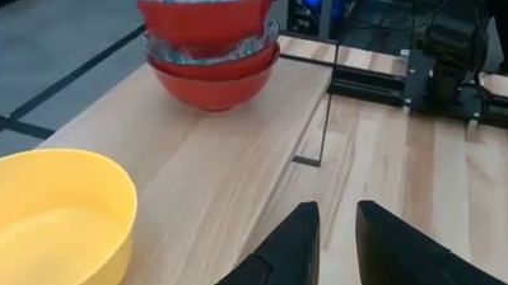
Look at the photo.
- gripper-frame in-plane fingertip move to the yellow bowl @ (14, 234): 0.190 m to the left, 0.081 m down
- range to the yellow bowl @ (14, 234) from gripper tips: 0.241 m
